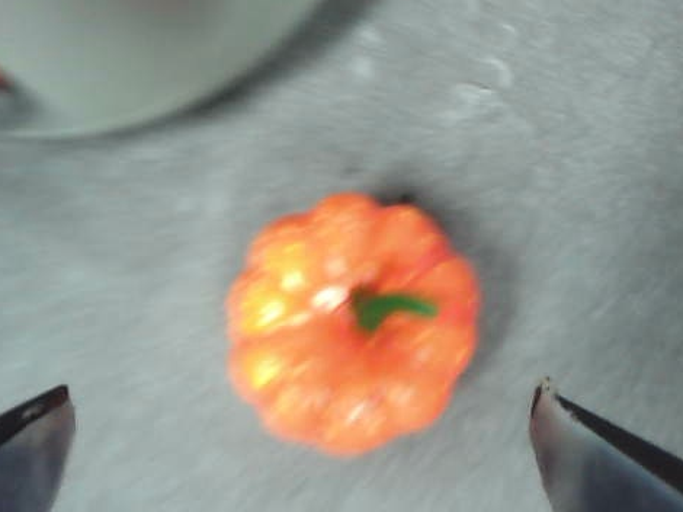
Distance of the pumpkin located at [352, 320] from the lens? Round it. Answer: approx. 8 inches
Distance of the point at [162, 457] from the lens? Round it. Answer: approx. 10 inches
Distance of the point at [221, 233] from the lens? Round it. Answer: approx. 10 inches
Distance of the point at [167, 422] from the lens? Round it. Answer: approx. 10 inches
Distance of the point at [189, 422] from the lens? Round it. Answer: approx. 10 inches
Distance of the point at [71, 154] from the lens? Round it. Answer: approx. 11 inches
